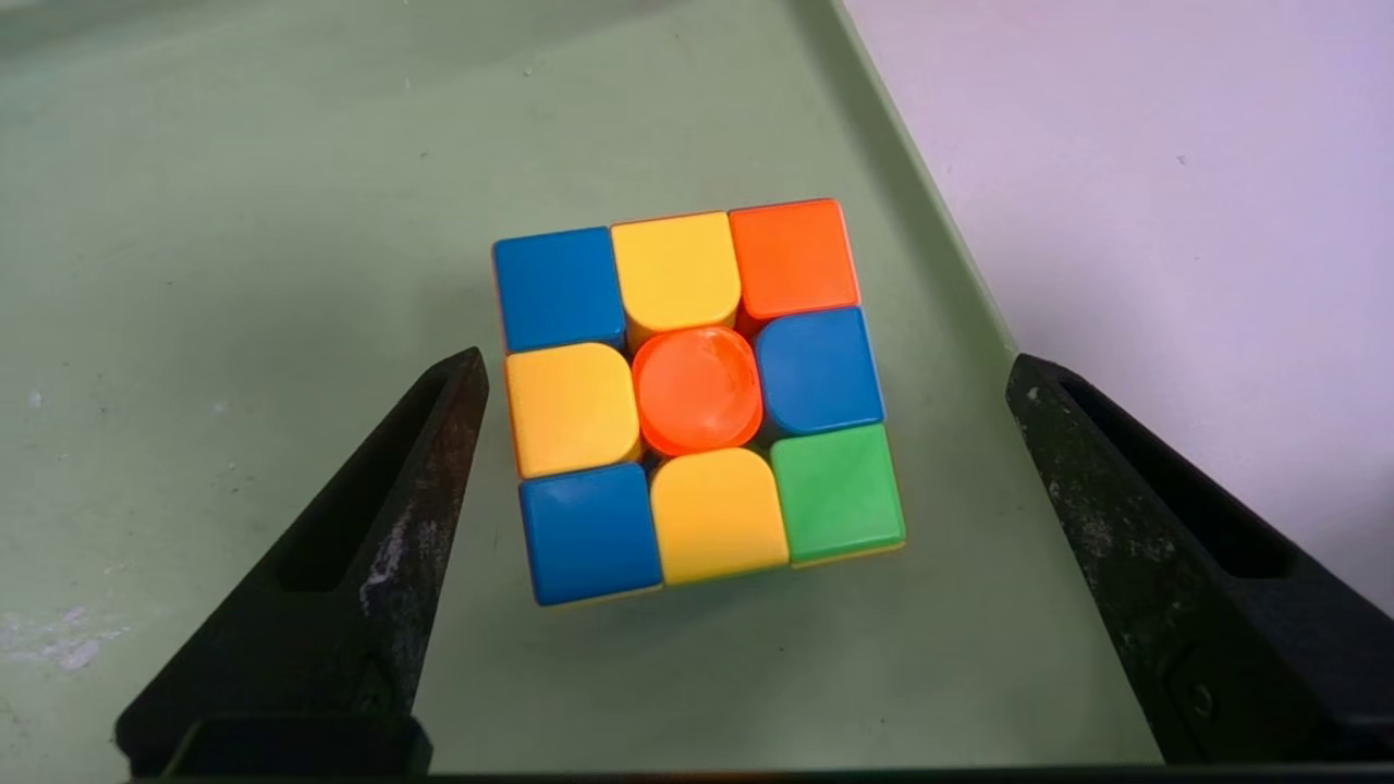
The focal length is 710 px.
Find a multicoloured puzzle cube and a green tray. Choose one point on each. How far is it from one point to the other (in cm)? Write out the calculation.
Multicoloured puzzle cube: pixel (704, 450), depth ≈ 10.4 cm
Green tray: pixel (278, 159), depth ≈ 16.3 cm
Difference in the image plane ≈ 11.7 cm
Depth difference = 16.3 - 10.4 = 5.9 cm
Total distance = sqrt(difference in the image plane^2 + depth difference^2) = sqrt(11.7^2 + 5.9^2) = 13.1 cm
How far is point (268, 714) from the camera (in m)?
0.061
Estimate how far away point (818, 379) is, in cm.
10.7
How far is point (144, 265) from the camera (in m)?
0.156
